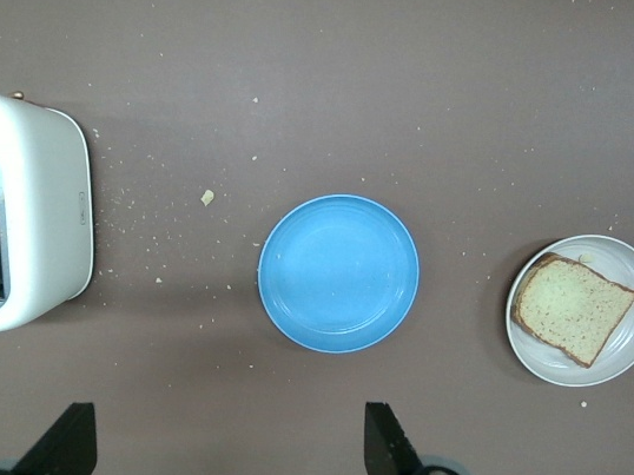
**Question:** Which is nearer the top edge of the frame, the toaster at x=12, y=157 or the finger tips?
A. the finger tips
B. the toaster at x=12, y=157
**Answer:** B. the toaster at x=12, y=157

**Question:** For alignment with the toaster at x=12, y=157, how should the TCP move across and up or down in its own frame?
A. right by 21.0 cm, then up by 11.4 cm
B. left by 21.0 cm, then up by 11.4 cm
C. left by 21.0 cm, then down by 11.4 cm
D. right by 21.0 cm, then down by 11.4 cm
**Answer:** B. left by 21.0 cm, then up by 11.4 cm

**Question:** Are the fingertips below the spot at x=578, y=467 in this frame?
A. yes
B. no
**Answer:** B. no

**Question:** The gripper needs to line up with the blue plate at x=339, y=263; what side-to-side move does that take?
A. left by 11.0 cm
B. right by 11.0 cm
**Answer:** B. right by 11.0 cm

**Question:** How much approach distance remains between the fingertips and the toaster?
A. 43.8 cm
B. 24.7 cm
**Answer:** B. 24.7 cm

